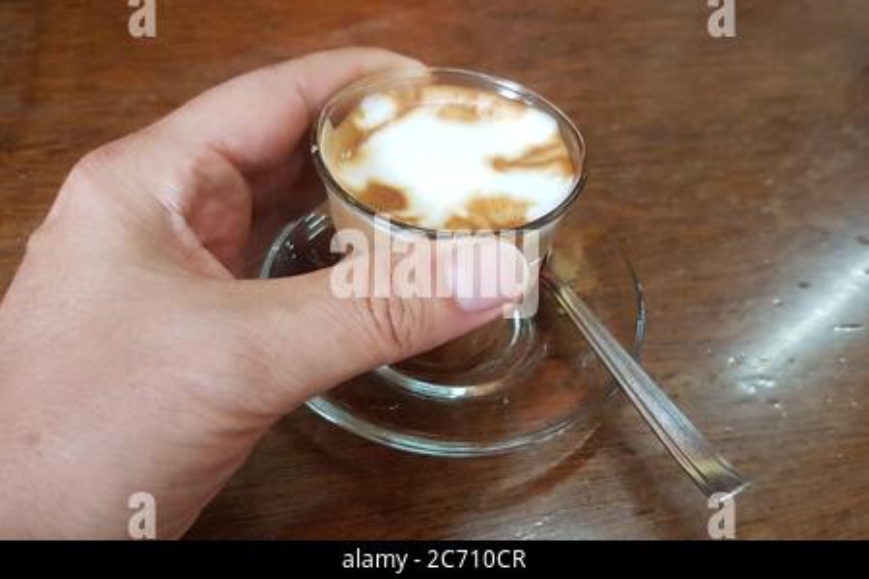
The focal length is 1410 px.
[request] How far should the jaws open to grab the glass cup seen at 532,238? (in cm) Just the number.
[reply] 5.7
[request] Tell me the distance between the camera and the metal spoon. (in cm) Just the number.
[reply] 30.5
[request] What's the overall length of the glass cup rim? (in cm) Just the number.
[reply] 6.8
